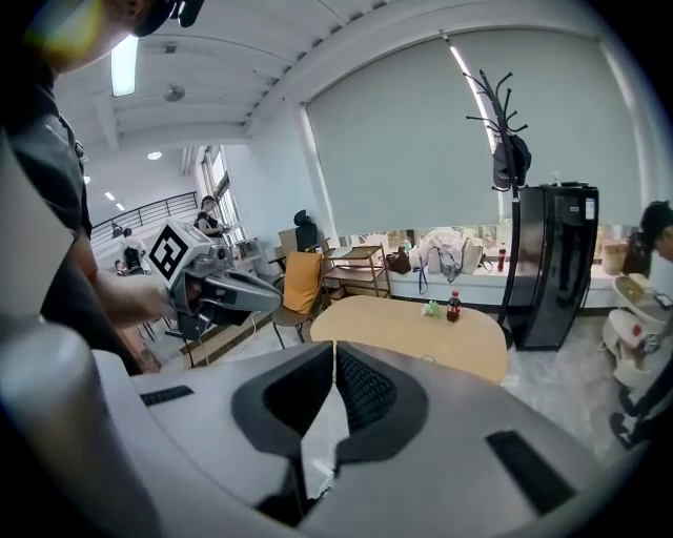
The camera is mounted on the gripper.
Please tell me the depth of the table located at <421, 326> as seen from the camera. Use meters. Close to 0.715 m.
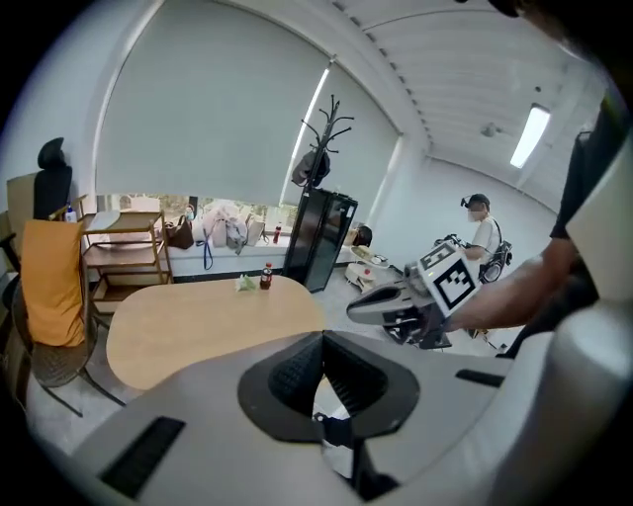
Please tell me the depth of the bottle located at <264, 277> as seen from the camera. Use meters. Close to 0.769 m.
